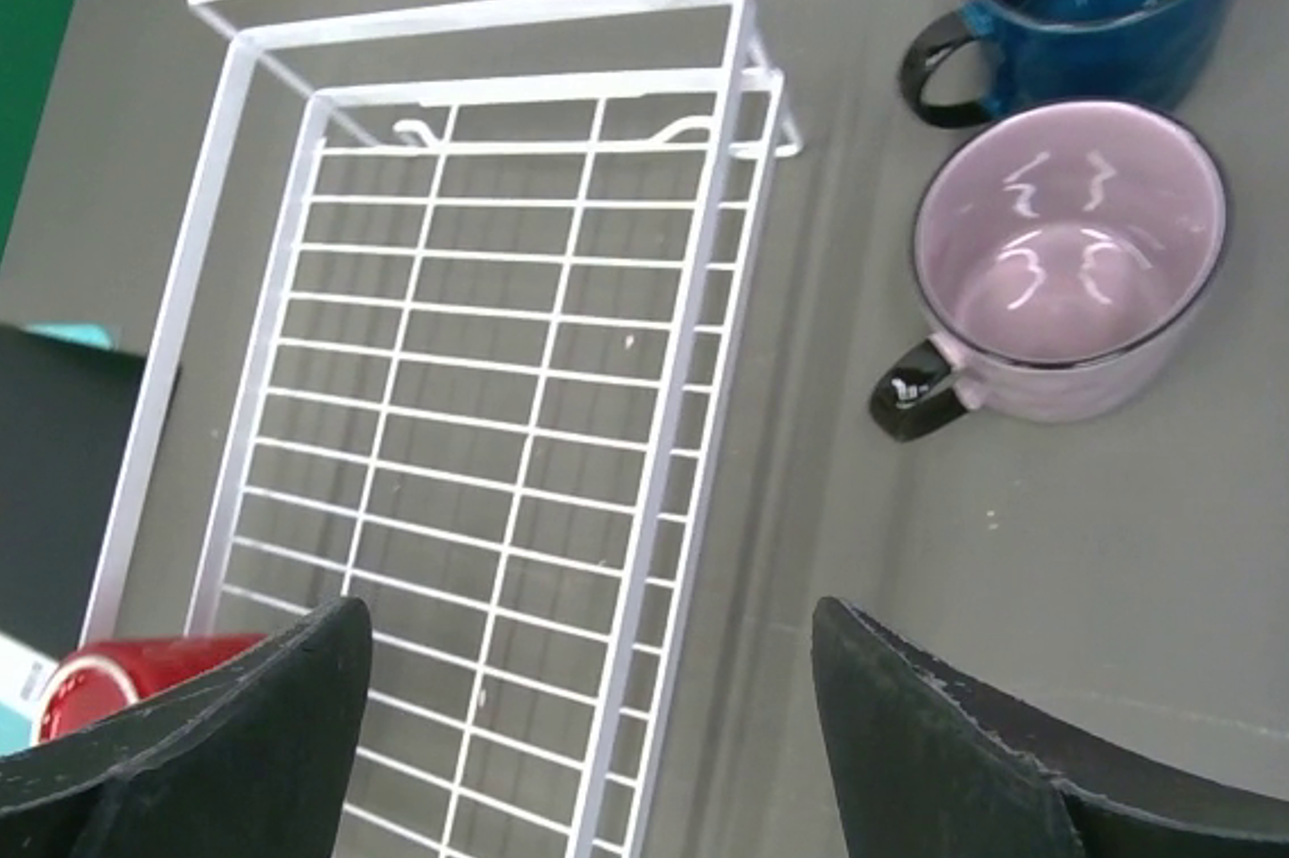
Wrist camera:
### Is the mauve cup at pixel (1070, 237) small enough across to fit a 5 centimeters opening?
no

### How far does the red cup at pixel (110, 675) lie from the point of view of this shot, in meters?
0.355 meters

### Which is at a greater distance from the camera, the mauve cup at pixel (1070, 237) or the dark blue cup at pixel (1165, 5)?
the mauve cup

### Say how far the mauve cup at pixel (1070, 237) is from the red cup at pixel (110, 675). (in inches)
16.5 inches

